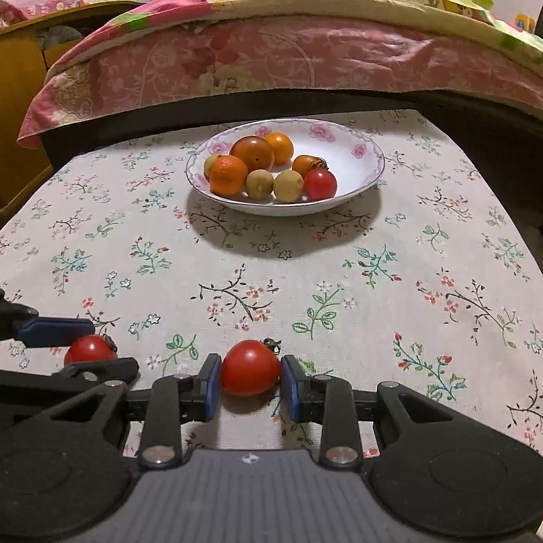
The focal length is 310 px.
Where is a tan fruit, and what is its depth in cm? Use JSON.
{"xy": [289, 183], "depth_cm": 24.4}
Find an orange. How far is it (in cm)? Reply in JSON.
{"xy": [229, 172], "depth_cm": 24.4}
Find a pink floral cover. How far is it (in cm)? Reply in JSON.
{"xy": [287, 52], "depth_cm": 32.0}
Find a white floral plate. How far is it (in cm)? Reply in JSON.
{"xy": [354, 159], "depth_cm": 28.1}
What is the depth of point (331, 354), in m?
0.17
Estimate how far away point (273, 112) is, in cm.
38.1
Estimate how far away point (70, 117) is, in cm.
39.1
